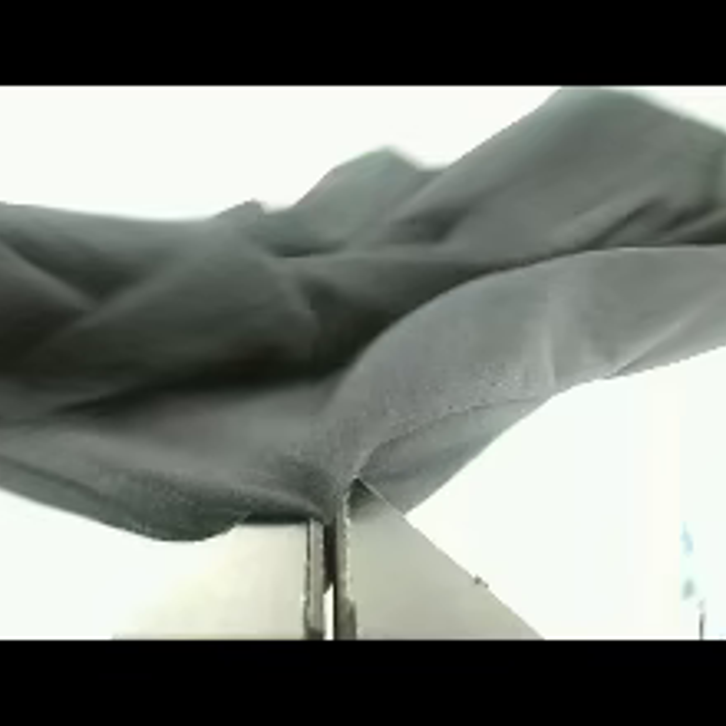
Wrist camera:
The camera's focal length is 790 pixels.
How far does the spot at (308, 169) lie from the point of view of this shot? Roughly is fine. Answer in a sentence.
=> The estimated depth of the spot at (308, 169) from the camera is 43 cm.
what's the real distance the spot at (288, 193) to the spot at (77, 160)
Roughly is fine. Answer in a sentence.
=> Measured in 3D, the distance from the spot at (288, 193) to the spot at (77, 160) is 11 cm.
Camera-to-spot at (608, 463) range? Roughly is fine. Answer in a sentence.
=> From where the picture was taken, the spot at (608, 463) is about 65 cm away.
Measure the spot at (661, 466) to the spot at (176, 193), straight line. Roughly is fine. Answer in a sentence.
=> The spot at (176, 193) lies at a distance from the spot at (661, 466) of about 51 cm.
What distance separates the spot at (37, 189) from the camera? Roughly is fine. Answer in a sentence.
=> Along the camera's viewing axis, the spot at (37, 189) is 34 cm out.
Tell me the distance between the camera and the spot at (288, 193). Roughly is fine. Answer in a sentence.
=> The camera's distance to the spot at (288, 193) comes out to 42 cm.
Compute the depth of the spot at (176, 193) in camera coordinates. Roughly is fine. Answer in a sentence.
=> The picture puts the spot at (176, 193) at a depth of 38 cm.
